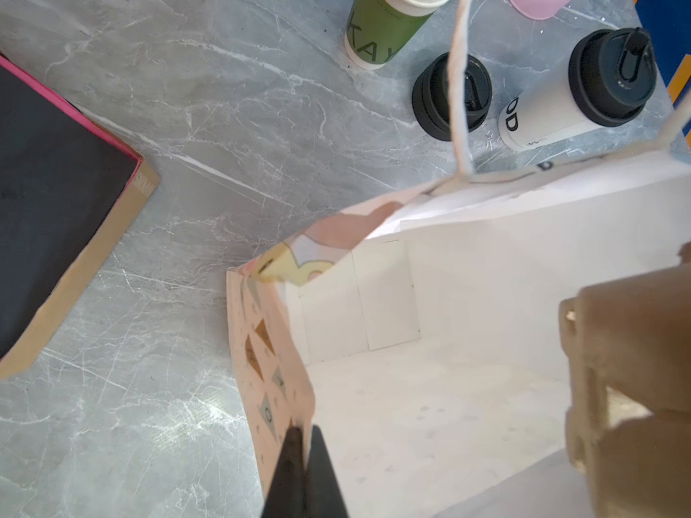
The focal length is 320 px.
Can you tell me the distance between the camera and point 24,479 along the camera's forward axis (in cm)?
25.3

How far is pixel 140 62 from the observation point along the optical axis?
30.6cm

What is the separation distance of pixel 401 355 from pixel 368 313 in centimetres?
5.1

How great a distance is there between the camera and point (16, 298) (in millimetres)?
227

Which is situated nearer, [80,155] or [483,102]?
[80,155]

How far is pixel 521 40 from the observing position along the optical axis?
18.64 inches

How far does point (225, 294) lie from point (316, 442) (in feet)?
0.87

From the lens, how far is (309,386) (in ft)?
0.29

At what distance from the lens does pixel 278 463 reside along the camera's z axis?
77mm

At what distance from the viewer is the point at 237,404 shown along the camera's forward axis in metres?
0.32

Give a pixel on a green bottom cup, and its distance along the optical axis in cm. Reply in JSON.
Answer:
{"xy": [391, 17], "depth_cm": 31.0}

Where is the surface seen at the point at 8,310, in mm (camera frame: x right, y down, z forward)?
(-267, 38, 224)

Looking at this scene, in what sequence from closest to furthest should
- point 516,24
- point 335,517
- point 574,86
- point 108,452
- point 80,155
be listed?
1. point 335,517
2. point 80,155
3. point 108,452
4. point 574,86
5. point 516,24

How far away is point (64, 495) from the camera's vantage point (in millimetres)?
263

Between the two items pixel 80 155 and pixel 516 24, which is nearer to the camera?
pixel 80 155

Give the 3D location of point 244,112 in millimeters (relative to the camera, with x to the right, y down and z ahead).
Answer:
(-111, -148, 339)

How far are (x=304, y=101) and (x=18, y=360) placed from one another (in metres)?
0.35

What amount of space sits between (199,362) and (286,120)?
259mm

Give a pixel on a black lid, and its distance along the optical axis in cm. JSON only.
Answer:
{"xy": [607, 80], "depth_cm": 33.8}
